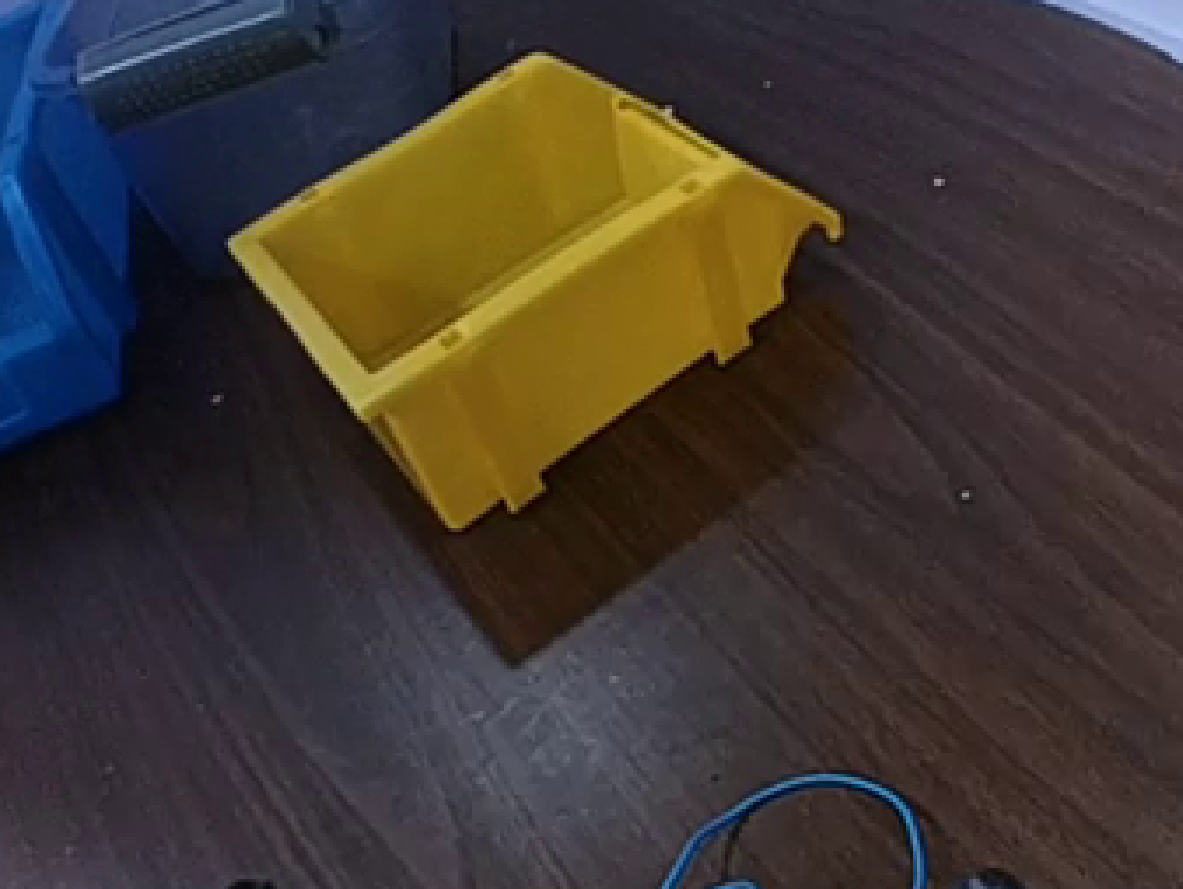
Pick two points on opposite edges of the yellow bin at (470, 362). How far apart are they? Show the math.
Real size ≈ 12.9 cm
Opposite edges: (447, 110), (648, 393)
Size in pixels = √((648 − 447)² + (393 − 110)²) = 347 px
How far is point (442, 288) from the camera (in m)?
0.463
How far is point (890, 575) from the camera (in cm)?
33.6
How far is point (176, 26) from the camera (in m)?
0.420
